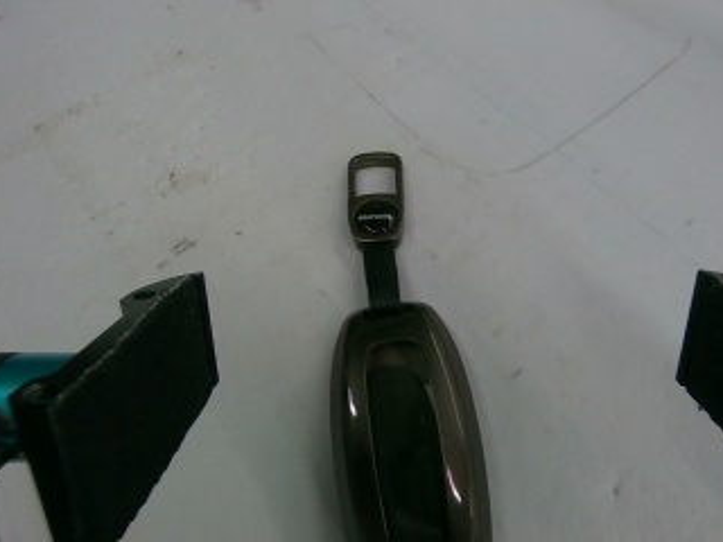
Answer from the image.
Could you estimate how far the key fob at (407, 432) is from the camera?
The photo places the key fob at (407, 432) at a depth of 13 centimetres.
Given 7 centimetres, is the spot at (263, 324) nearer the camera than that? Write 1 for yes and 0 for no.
0
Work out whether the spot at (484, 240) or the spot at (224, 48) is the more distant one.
Of the spot at (484, 240) and the spot at (224, 48), the one sitting further away is the spot at (224, 48).
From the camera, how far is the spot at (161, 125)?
Measured from the camera, the spot at (161, 125) is 21 centimetres away.
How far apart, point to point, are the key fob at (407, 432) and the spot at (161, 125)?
Going straight from the key fob at (407, 432) to the spot at (161, 125) covers 17 centimetres.
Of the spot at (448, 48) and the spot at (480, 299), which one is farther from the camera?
Of the two, the spot at (480, 299) and the spot at (448, 48), the farther is the spot at (448, 48).
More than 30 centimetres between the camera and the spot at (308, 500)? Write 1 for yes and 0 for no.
0
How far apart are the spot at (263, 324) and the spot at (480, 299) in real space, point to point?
From the spot at (263, 324) to the spot at (480, 299) it is 7 centimetres.
